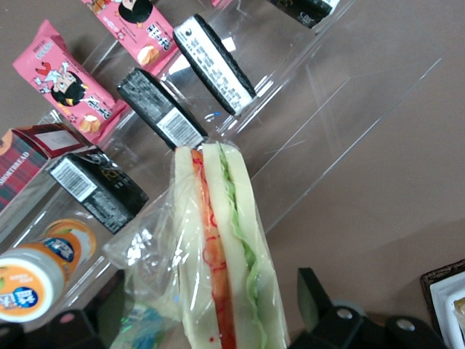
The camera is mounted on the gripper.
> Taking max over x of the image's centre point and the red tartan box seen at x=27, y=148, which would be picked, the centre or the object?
the centre
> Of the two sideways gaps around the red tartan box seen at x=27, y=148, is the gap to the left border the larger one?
no
